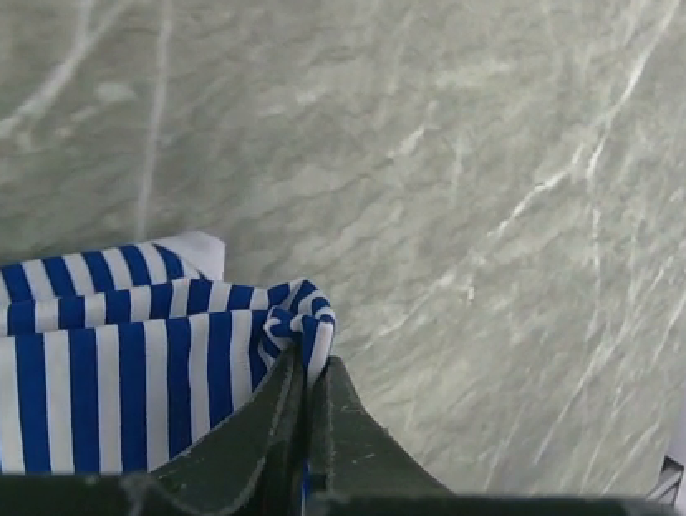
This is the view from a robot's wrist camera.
Camera-to-point at (403, 138) range, in centimeters? Reply in plain English.

The camera is 23.0 cm from the point at (403, 138).

The point at (237, 243) is how far from the camera, in centimeters? Reply in plain English.

Roughly 20.2 cm.

What's the distance to the point at (10, 7) from the camera position, in centimeters? Reply in plain English.

Roughly 14.5 cm.

Can you tell how far the point at (517, 146) is from the camera, in centimeters? Reply in plain English.

Somewhere near 27.1 cm.

Which one is less deep in the scene, the point at (516, 82) or the point at (348, 9)? Reply in plain English.

The point at (348, 9) is closest.

Can you tell how far the point at (270, 128) is from the camera, in centimeters? Reply in plain English.

Approximately 19.6 cm.

